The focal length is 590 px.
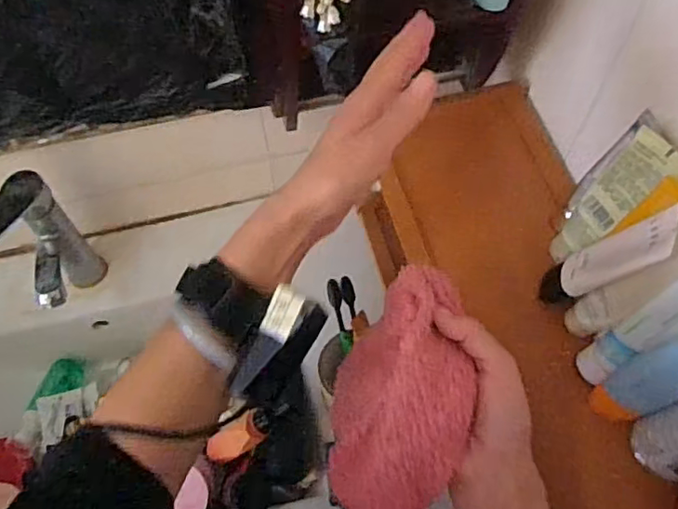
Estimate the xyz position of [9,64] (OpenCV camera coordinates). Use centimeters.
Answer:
(-30.6, -17.6, 54.5)

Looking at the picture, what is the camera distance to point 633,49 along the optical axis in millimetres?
483

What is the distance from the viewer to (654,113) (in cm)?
47.5

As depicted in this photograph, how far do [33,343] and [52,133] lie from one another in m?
0.286

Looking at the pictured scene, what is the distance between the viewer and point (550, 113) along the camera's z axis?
62.4 centimetres

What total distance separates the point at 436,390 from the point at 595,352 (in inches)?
7.78

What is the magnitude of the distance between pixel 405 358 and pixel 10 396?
593 millimetres

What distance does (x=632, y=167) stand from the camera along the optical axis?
476 mm

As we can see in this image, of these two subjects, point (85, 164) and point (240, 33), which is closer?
point (240, 33)

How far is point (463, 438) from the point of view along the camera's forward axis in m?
0.352

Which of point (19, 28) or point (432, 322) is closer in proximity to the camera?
point (432, 322)

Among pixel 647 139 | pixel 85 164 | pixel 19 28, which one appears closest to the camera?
pixel 647 139

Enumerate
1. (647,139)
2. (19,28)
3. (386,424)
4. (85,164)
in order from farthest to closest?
(85,164) > (19,28) > (647,139) > (386,424)

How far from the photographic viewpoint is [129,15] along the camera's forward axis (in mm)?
539

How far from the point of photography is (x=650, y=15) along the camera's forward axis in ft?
1.504

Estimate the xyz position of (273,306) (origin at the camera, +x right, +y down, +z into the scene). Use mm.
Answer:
(-39, 31, 347)

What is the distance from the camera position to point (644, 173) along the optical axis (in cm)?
47.2

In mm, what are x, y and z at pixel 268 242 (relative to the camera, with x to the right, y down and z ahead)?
(-44, -7, 361)

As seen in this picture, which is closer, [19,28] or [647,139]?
[647,139]

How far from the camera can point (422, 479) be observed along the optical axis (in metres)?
0.355

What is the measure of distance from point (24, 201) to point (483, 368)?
0.490 meters

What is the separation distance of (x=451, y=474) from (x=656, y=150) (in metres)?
0.294

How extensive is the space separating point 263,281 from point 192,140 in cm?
45.1
